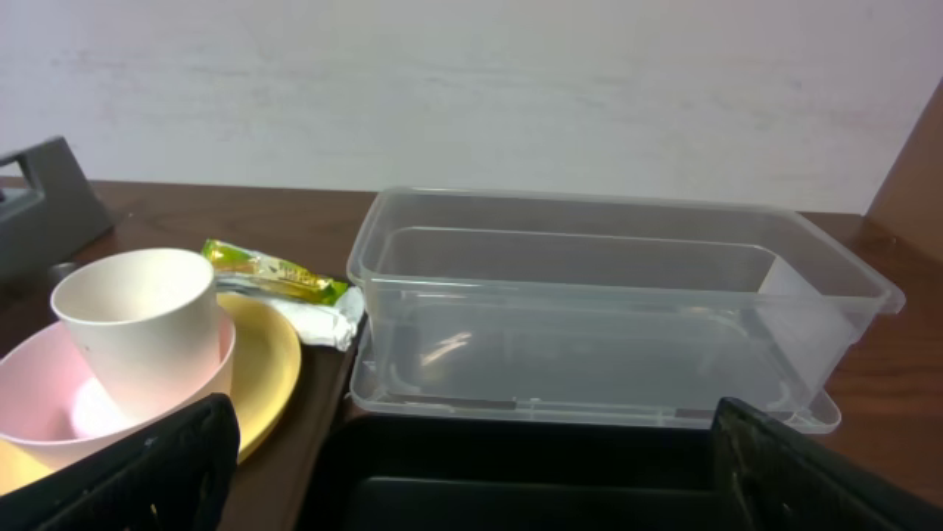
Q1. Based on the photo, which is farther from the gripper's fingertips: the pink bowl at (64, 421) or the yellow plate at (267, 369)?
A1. the pink bowl

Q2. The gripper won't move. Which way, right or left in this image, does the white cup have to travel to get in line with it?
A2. right

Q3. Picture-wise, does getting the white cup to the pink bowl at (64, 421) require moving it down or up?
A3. down

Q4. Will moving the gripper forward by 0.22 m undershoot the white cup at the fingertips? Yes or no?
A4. no

